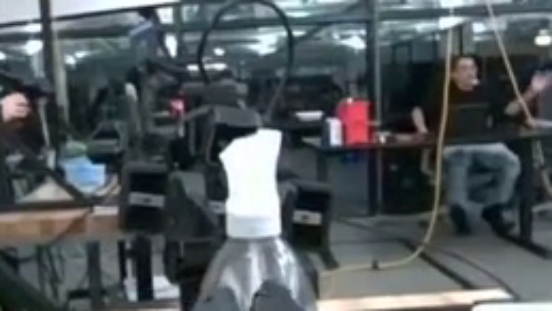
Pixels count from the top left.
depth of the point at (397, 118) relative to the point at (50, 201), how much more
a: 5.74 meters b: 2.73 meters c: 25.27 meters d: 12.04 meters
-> b
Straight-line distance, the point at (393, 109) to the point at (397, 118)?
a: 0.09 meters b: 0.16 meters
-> a
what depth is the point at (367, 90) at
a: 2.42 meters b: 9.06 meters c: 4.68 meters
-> c
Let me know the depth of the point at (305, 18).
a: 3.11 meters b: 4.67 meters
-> b
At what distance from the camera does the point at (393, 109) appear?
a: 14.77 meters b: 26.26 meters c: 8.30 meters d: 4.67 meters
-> d
